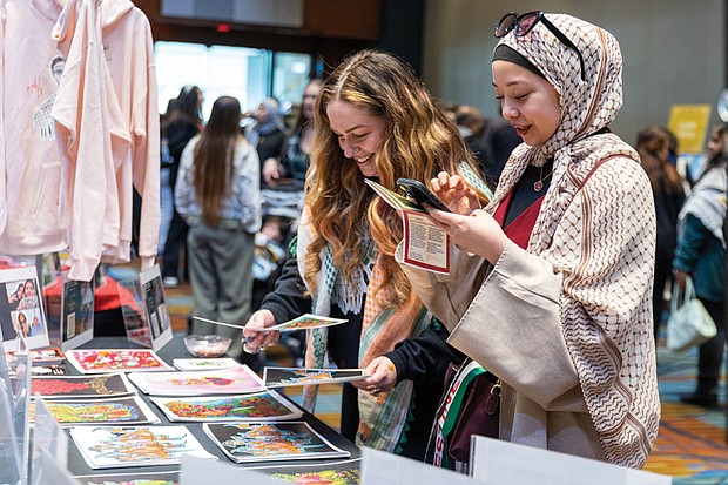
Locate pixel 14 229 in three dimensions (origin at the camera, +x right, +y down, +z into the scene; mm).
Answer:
(-1025, -38, 2811)

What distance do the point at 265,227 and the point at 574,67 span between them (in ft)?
17.2

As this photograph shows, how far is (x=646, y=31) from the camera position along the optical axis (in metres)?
8.35

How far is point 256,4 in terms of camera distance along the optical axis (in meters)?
10.3

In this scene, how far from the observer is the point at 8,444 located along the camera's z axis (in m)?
1.28

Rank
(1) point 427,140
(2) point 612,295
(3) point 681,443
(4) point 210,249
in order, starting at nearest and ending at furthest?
(2) point 612,295, (1) point 427,140, (3) point 681,443, (4) point 210,249

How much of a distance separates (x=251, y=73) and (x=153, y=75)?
7.98 m

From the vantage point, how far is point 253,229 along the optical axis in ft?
19.9

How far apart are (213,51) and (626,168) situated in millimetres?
9440

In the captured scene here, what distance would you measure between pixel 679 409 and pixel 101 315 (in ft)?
13.1

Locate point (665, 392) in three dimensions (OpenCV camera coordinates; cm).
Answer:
(194, 97, 618)

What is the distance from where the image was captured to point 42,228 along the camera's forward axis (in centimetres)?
283

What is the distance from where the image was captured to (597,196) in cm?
160

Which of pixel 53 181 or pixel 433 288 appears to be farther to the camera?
pixel 53 181

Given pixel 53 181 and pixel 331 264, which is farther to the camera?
pixel 53 181

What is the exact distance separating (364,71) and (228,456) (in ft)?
3.02

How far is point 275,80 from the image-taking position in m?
10.9

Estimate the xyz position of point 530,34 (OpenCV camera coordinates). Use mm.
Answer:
(290, -363, 1675)

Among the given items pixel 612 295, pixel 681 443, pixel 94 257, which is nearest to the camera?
pixel 612 295

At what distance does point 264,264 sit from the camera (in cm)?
657

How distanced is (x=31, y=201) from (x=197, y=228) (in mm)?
3261

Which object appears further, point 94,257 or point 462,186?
point 94,257

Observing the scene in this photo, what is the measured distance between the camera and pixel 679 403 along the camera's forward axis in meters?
5.94
